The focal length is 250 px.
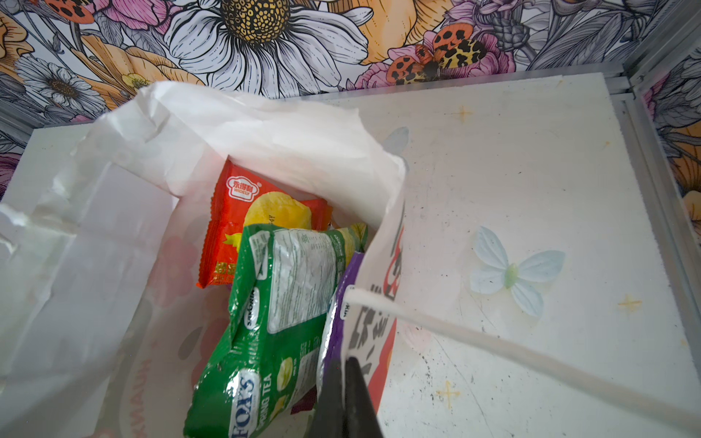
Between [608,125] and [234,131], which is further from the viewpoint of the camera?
[608,125]

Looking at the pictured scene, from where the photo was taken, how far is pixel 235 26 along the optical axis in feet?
1.18

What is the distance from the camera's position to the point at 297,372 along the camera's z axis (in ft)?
0.53

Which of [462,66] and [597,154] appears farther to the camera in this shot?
[462,66]

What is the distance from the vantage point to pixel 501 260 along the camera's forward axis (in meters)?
0.32

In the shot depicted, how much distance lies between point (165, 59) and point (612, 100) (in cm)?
69.6

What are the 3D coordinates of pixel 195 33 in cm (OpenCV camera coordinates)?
(-22.5, -28.2, 37.3)

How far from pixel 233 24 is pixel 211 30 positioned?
0.123 ft

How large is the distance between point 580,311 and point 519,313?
0.217ft

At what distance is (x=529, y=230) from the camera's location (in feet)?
1.06

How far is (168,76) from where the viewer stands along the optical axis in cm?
44.7

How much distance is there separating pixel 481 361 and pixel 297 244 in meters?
0.27

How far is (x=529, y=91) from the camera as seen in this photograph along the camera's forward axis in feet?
1.25

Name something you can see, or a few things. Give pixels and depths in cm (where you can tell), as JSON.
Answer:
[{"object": "crinkly green packet", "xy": [265, 322], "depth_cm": 13.7}, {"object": "purple packet", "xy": [338, 303]}, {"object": "flat red packet", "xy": [234, 227], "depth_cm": 18.4}]

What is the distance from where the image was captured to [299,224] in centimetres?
20.2

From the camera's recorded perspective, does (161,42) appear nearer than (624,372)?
No

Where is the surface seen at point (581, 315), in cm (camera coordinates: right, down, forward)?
(27.8, 9.1, 28.7)

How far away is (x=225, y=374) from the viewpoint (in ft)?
0.44
